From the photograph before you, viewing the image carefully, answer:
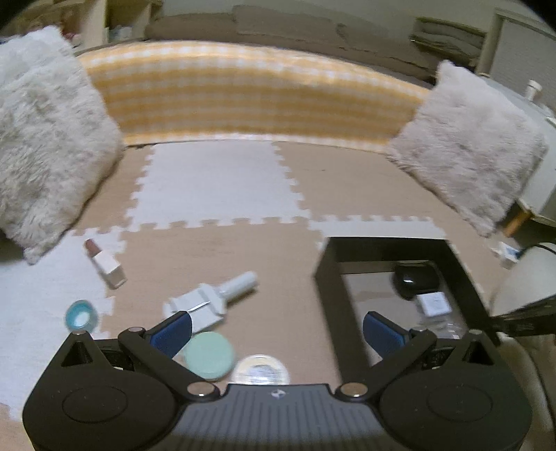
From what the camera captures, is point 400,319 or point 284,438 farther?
point 400,319

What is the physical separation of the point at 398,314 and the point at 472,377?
0.27 m

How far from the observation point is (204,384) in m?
0.06

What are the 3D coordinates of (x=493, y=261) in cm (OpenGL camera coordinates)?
(47.5, -2.0, -42.3)

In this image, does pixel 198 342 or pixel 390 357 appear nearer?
pixel 390 357

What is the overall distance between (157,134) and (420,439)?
65.5cm

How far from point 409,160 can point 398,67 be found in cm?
144.2

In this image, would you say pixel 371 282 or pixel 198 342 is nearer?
pixel 198 342

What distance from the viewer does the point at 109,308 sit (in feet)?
0.83

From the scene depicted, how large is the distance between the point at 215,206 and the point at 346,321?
10.50 inches

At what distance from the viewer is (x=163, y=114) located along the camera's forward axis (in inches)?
18.69

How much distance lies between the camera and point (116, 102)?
410mm

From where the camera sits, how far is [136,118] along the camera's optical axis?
0.46m

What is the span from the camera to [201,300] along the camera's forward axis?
0.26m

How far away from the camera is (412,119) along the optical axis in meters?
0.57

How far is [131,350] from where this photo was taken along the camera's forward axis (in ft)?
0.25

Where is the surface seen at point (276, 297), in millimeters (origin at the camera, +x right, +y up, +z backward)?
(-1, -53, -301)
